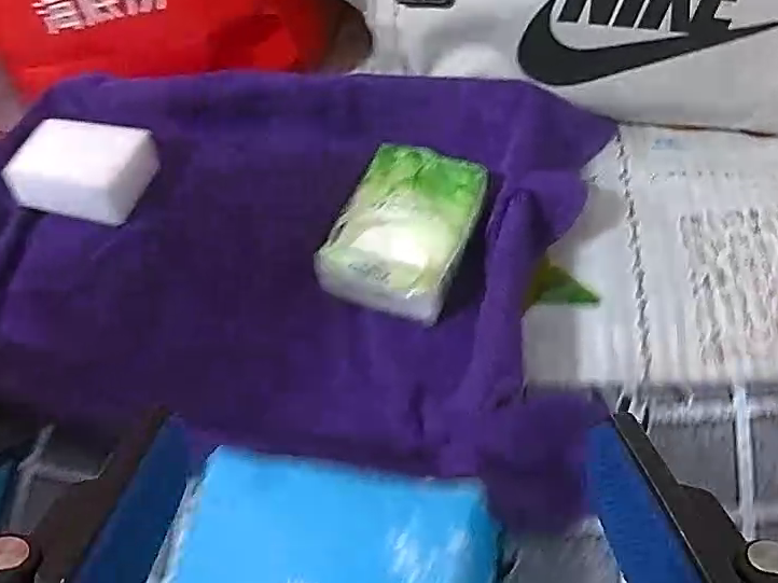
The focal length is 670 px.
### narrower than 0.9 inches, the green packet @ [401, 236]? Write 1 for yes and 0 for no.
0

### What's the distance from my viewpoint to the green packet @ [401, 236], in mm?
269

